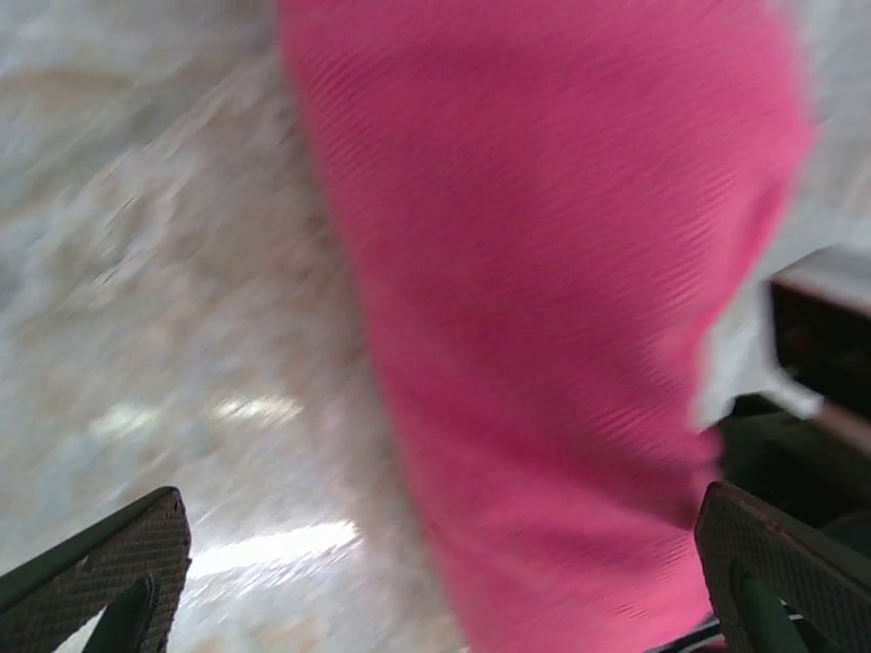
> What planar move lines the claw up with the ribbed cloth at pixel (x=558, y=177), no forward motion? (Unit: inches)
Right by 0.6 inches, up by 2.3 inches
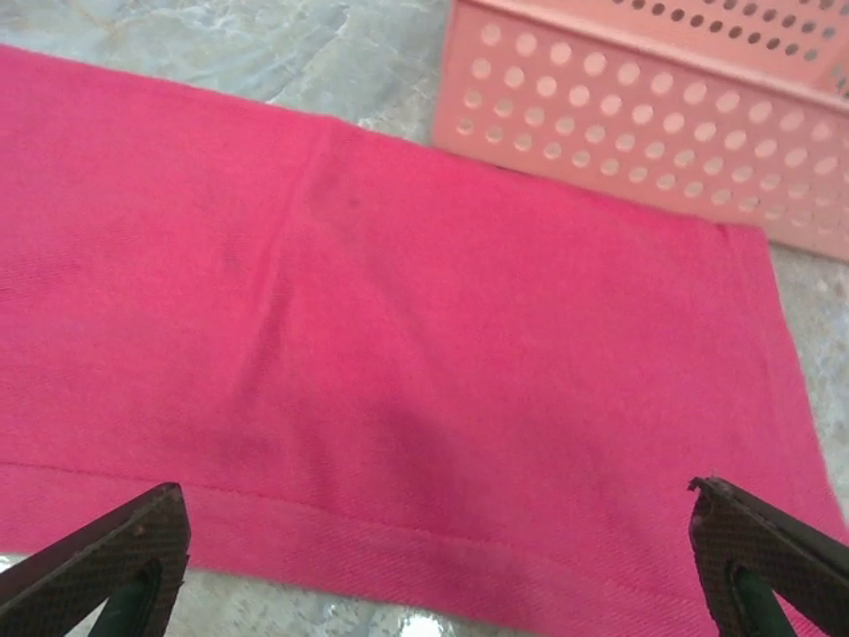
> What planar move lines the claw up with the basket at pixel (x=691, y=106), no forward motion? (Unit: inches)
Right by 4.4 inches, up by 2.3 inches
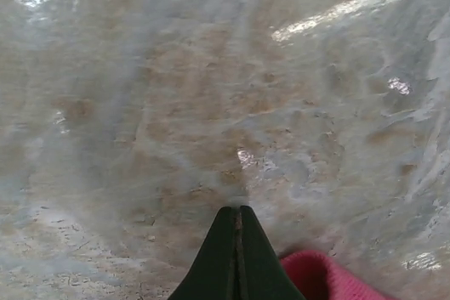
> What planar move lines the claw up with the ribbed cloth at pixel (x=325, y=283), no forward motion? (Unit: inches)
Right by 1.1 inches, down by 0.9 inches
